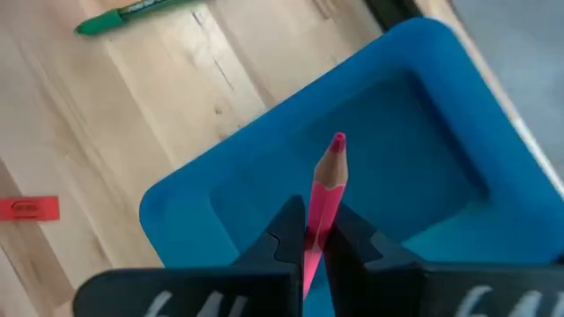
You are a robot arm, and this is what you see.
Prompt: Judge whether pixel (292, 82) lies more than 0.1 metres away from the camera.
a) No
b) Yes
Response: b

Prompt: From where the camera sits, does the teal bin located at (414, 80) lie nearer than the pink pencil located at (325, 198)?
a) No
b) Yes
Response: a

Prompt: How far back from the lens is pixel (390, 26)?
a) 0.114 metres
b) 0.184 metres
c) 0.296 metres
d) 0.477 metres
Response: b

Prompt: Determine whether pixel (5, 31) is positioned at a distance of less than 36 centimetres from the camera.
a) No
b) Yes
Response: b

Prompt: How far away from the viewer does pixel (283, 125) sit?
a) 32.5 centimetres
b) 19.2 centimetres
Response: b

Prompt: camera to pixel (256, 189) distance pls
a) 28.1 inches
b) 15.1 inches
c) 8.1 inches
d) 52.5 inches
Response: c

